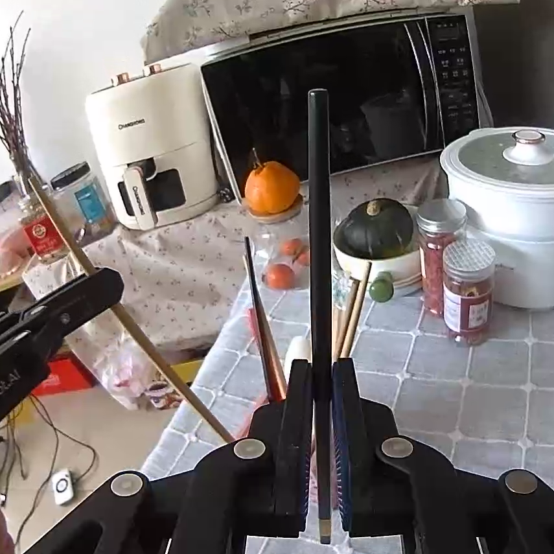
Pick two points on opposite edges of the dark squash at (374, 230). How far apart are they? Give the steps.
True size ≈ 8.4 cm
Edge pixels: (374, 199), (374, 260)
Size in pixels = 260 - 199 = 61 px
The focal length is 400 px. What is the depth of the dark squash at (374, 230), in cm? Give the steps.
Depth = focal length × true size / size in pixels = 400 × 8.4 / 61 = 55.1 cm
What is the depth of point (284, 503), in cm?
6.6
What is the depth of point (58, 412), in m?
0.90
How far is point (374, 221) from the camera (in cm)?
53.6
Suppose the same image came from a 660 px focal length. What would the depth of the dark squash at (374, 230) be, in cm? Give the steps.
Depth = focal length × true size / size in pixels = 660 × 8.4 / 61 = 90.9 cm
